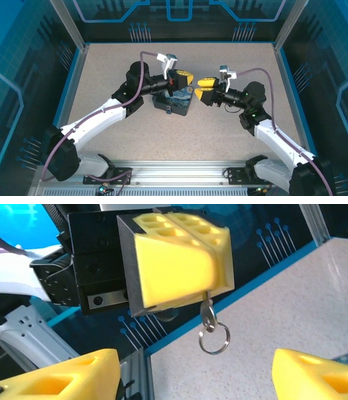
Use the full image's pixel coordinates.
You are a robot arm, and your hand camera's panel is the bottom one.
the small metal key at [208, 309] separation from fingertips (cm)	2.5
